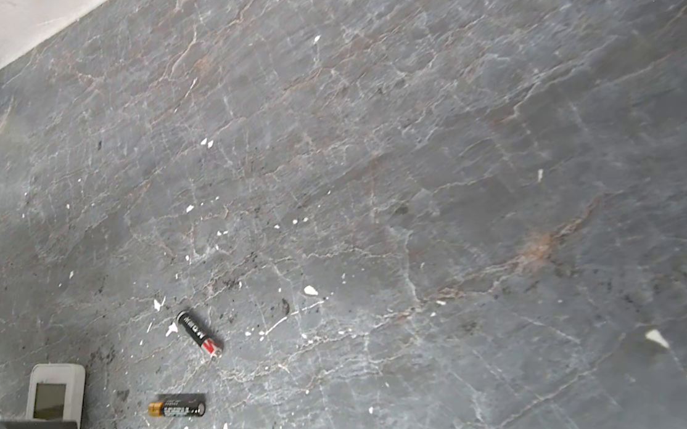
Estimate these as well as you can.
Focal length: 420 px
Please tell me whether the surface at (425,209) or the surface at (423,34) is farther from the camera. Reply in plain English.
For the surface at (425,209) versus the surface at (423,34), the deeper object is the surface at (423,34).

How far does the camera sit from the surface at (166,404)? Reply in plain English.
Relative to the camera, the surface at (166,404) sits at a depth of 25.3 centimeters.

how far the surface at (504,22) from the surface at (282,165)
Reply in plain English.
The vector from the surface at (504,22) to the surface at (282,165) has a length of 15.2 centimeters.

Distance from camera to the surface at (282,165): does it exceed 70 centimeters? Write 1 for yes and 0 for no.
0

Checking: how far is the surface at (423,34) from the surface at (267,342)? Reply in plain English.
The distance separating the surface at (423,34) and the surface at (267,342) is roughly 21.3 centimeters.

